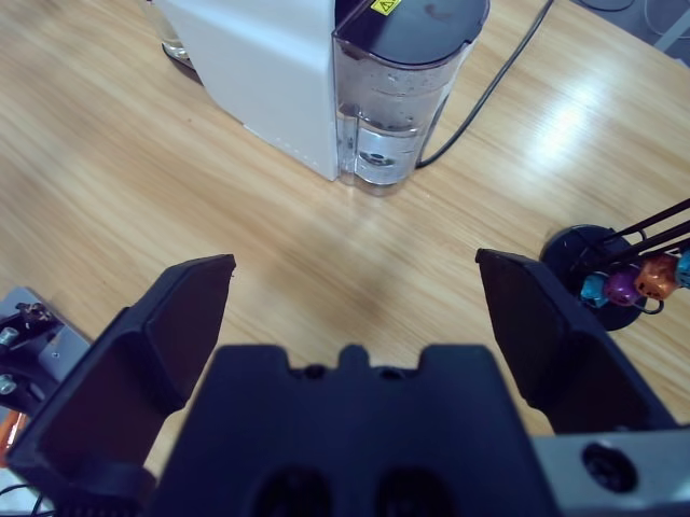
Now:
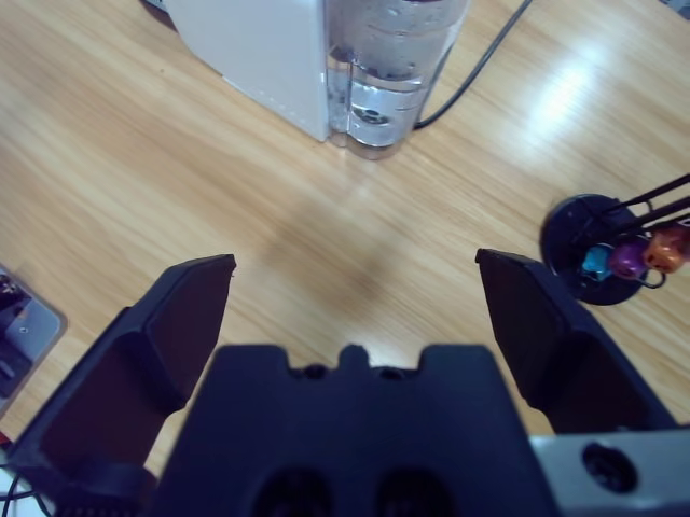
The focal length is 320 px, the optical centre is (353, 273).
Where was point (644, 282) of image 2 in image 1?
[642, 308]
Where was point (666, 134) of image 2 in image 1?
[658, 166]
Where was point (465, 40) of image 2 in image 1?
[461, 87]
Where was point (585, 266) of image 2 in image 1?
[584, 294]
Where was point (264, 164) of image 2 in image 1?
[279, 201]
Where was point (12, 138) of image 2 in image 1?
[51, 178]
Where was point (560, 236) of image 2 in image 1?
[557, 265]
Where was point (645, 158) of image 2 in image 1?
[638, 190]
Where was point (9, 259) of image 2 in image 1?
[44, 288]
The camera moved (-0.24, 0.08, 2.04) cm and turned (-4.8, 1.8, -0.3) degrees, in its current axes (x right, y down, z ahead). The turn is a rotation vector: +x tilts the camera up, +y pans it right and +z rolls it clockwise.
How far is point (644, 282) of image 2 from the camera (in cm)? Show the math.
Match in image 1: (642, 308)
Lens distortion: small
Without the rotation = (642, 308) rotated by (4.8, -1.8, 0.3) degrees = (623, 282)
Disparity in x = 623 − 644 = -21 px
Pixels from centre = 623 − 353 = 270 px
Depth = (focal length × move right − pixels from centre × move ahead) ÷ disparity = (320 × (-0.24) − 270 × 2.04) ÷ (-21) = (-76.8 − 550.8) ÷ (-21) = -627.6 ÷ (-21) = 29.9 cm
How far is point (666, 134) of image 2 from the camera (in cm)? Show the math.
Match in image 1: (658, 166)
Lens distortion: too large to triangulate
Depth by eye ≈ 34.3 cm
